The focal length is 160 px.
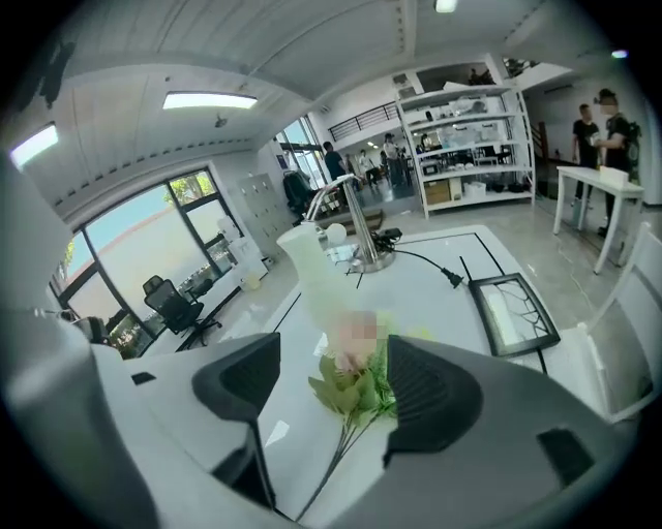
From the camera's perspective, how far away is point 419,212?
257.5 cm

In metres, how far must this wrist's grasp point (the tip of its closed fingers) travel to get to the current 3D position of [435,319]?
0.229

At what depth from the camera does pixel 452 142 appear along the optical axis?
1.604 m

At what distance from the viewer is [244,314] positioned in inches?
81.56

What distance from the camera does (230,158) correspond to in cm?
278.2

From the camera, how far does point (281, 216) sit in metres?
3.439

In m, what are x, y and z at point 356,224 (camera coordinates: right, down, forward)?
(0.065, -0.101, 0.412)

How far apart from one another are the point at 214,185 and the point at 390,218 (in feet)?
12.433

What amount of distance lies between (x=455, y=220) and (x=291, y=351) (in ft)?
8.414

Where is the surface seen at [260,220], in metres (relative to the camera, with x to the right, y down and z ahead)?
(-1.479, -0.848, 2.979)

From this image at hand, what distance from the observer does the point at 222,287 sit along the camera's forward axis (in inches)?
101.23

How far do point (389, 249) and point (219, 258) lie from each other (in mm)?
3483

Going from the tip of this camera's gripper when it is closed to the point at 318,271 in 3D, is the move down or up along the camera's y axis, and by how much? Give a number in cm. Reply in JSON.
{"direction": "up", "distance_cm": 3.9}

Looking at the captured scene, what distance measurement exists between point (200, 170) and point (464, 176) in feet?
16.519

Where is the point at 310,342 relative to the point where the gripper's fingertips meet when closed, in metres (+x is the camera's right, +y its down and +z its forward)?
(-0.037, 0.112, 0.190)

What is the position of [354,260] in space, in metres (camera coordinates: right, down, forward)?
(0.068, -0.003, 0.474)

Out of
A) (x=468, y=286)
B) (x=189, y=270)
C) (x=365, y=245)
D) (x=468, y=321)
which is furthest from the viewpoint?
(x=189, y=270)

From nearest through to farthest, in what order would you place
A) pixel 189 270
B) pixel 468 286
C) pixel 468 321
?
pixel 468 321 < pixel 468 286 < pixel 189 270

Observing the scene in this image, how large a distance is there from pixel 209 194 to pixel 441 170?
4.370 meters

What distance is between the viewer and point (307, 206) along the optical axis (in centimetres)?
398.3

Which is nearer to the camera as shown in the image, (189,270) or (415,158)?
(415,158)

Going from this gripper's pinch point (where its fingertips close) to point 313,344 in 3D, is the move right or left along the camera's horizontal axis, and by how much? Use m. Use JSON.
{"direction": "left", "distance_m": 0.030}

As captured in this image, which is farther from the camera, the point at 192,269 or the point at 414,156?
the point at 192,269

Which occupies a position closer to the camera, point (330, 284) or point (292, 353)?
point (330, 284)

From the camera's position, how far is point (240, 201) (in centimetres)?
276.6

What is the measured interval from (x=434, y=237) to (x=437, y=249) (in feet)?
0.249

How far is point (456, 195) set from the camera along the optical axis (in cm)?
195.8
